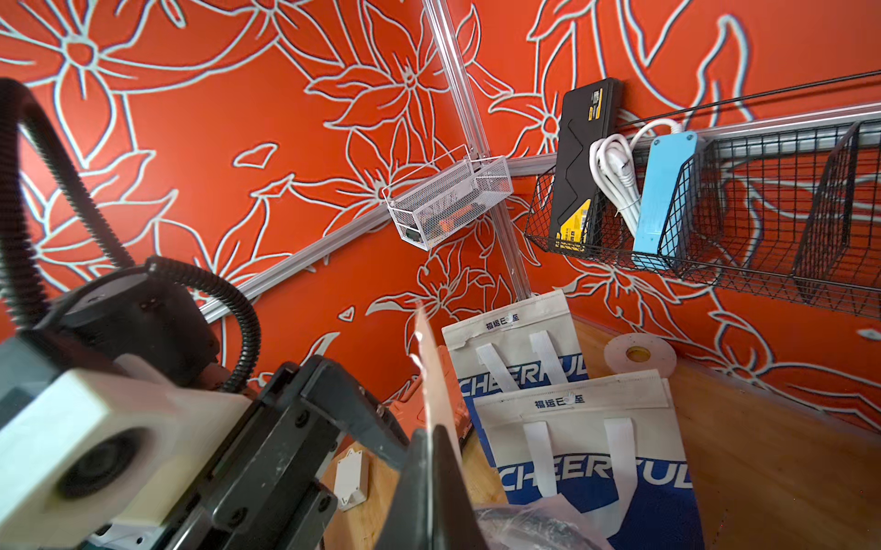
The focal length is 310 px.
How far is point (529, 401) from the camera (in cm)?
35.0
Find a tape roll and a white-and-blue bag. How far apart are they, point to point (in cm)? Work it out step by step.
Tape roll: pixel (634, 352), depth ≈ 63.5 cm
White-and-blue bag: pixel (585, 440), depth ≈ 33.8 cm
Difference in the image plane ≈ 25.1 cm
Depth difference = 63.5 - 33.8 = 29.7 cm
Straight-line distance = √(difference in the image plane² + depth difference²) = √(25.1² + 29.7²) = 38.9 cm
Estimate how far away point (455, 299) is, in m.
0.876
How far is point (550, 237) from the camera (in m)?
0.553
